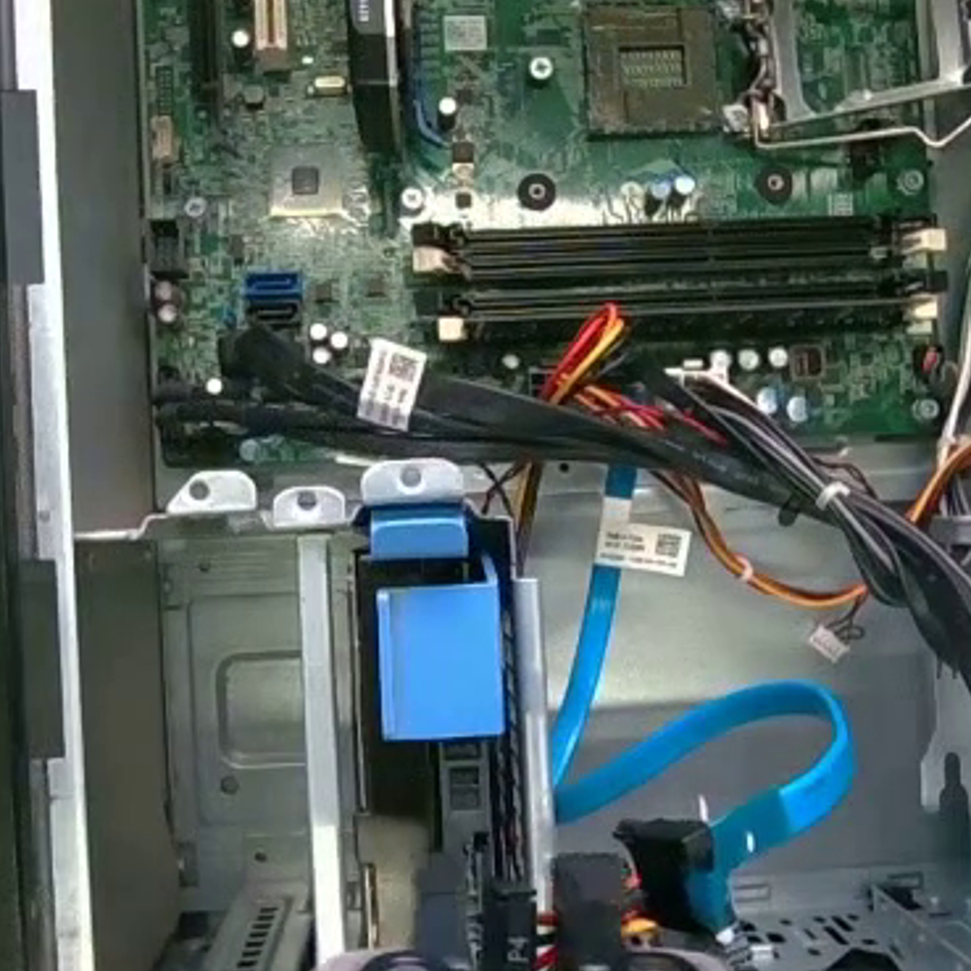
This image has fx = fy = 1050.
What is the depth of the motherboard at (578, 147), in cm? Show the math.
Actual span ≈ 24.2 cm
Edge pixels: (146, 147), (927, 147)
Apparent span = 927 - 146 = 781 px
Depth = focal length × actual span / apparent span = 1050 × 24.2 / 781 = 32.5 cm
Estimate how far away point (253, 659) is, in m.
0.331
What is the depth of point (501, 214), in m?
0.323
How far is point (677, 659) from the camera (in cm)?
33.7
